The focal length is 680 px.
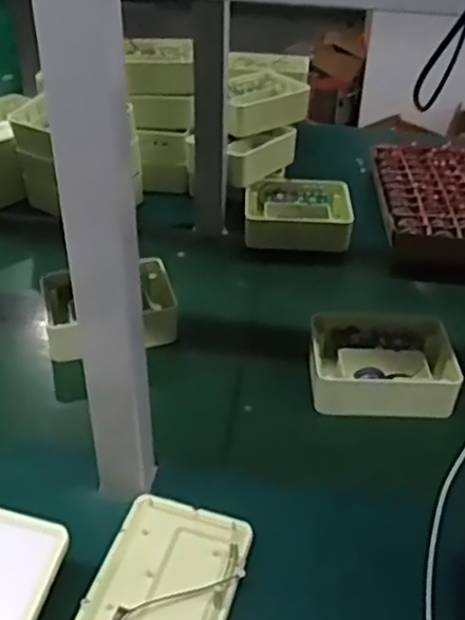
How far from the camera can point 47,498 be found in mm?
582

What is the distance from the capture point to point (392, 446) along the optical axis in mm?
656

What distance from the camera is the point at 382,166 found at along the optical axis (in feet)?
3.337

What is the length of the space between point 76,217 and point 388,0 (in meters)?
0.222

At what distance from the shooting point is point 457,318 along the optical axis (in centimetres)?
84.4

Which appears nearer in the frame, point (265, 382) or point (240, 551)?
point (240, 551)

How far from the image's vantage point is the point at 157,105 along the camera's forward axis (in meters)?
0.950

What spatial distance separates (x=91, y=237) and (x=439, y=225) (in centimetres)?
57.2

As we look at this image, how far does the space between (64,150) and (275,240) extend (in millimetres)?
517

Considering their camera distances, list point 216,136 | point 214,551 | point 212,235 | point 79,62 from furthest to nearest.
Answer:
point 212,235
point 216,136
point 214,551
point 79,62

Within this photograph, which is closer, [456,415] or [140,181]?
[456,415]

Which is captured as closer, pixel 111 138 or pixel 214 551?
pixel 111 138

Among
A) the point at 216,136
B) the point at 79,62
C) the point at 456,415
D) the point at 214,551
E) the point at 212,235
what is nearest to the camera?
the point at 79,62

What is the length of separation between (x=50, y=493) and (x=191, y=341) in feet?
0.819

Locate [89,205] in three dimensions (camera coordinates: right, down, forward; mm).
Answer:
(-88, -65, 418)

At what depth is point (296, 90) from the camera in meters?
0.998

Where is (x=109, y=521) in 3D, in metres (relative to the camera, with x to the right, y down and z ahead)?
(-0.098, 0.167, 0.558)

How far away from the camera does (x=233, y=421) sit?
674 mm

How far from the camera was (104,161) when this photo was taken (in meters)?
0.401

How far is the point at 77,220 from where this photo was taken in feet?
1.399

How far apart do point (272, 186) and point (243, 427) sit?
0.394 metres

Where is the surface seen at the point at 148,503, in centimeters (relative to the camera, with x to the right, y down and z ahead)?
(-6.8, 15.5, 56.4)

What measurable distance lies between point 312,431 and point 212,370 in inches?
5.03
